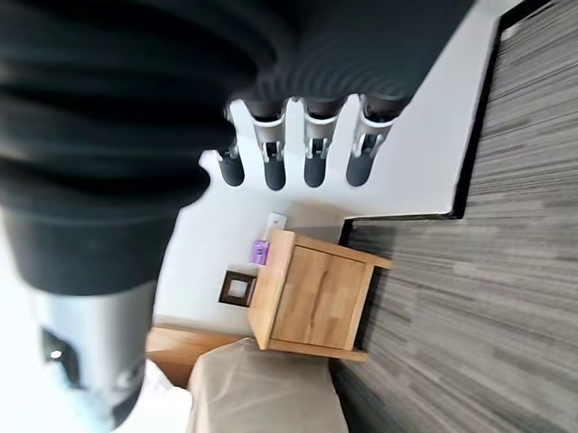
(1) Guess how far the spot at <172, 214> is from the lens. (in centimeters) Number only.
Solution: 8
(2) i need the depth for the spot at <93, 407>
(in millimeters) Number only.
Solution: 99
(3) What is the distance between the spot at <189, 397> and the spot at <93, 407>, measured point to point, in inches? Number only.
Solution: 37
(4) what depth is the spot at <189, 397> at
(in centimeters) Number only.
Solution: 90
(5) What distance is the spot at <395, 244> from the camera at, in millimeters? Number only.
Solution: 1019
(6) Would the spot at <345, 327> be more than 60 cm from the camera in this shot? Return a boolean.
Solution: True
